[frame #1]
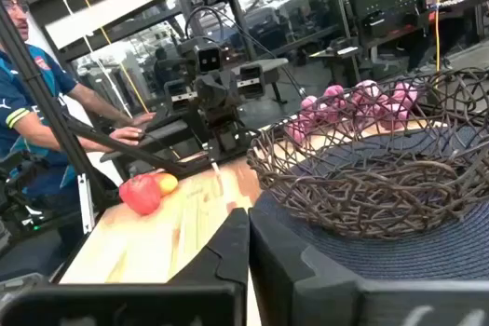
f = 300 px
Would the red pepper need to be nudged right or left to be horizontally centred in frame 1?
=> Right
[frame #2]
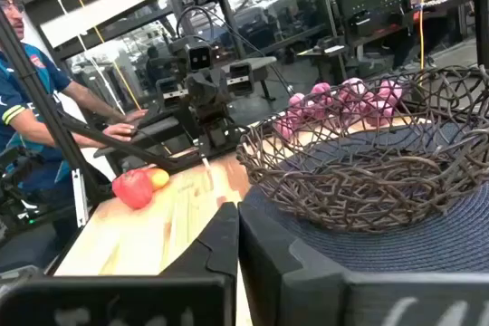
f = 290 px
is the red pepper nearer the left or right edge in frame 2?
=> Left
